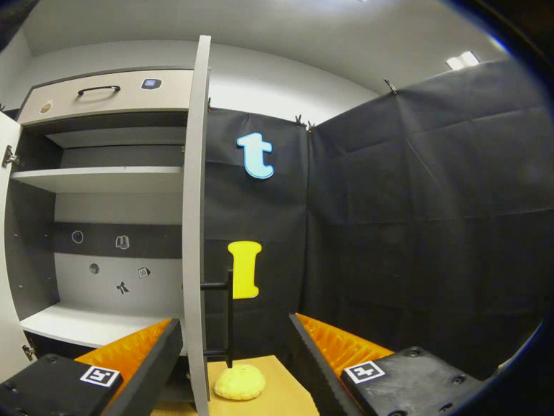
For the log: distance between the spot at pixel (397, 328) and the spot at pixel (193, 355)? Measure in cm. It comes to 83.8 centimeters.
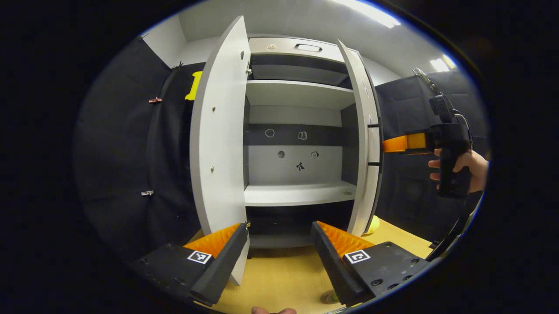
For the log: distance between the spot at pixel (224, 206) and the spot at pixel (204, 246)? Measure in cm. It comes to 14.8 centimeters.
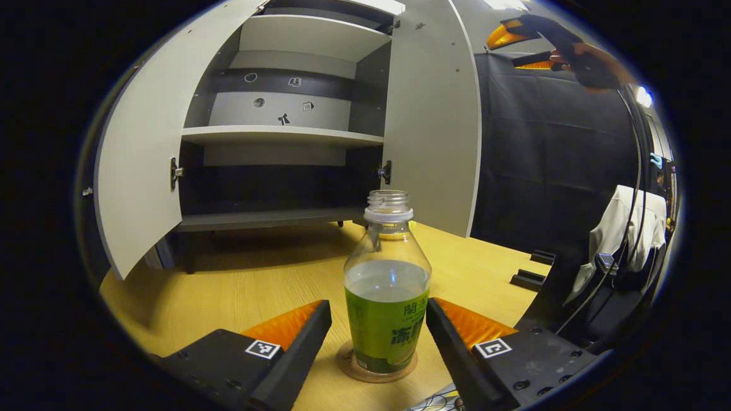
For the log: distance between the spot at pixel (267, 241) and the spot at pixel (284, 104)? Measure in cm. It comes to 50.1 centimeters.
